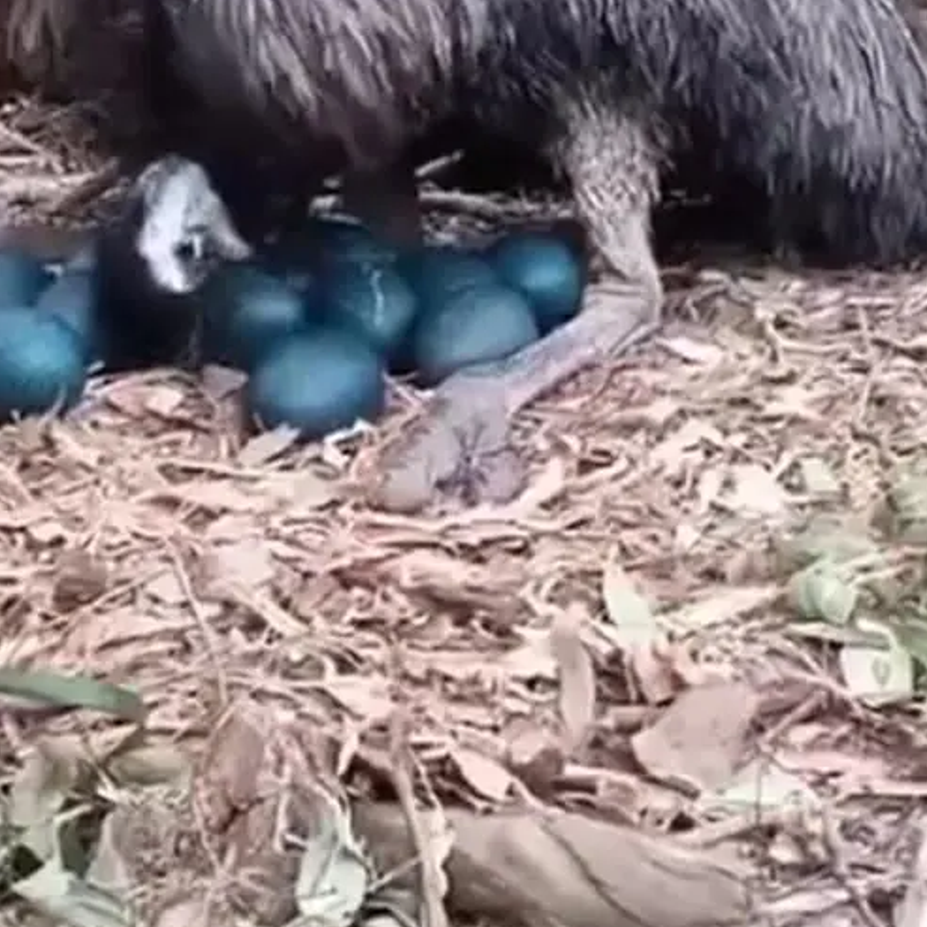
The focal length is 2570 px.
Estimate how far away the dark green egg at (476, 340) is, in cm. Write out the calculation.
Edges: (413, 355), (533, 315)
Actual size ≈ 11.4 cm
Size in the image = √((533 - 413)² + (355 - 315)²) = 126 px
Distance from the camera = focal length · actual size / size in the image = 2570 · 11.4 / 126 = 232.5 cm
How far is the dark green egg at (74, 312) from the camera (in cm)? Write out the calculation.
Edges: (79, 257), (91, 367)
Actual size ≈ 9.9 cm
Size in the image = √((91 - 79)² + (367 - 257)²) = 111 px
Distance from the camera = focal length · actual size / size in the image = 2570 · 9.9 / 111 = 229.2 cm
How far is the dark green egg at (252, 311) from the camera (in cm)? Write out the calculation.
Edges: (247, 262), (247, 374)
Actual size ≈ 9.9 cm
Size in the image = 374 - 262 = 112 px
Distance from the camera = focal length · actual size / size in the image = 2570 · 9.9 / 112 = 227.2 cm
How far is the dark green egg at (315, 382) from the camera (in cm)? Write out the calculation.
Edges: (247, 382), (385, 382)
Actual size ≈ 11.6 cm
Size in the image = 385 - 247 = 138 px
Distance from the camera = focal length · actual size / size in the image = 2570 · 11.6 / 138 = 216.0 cm
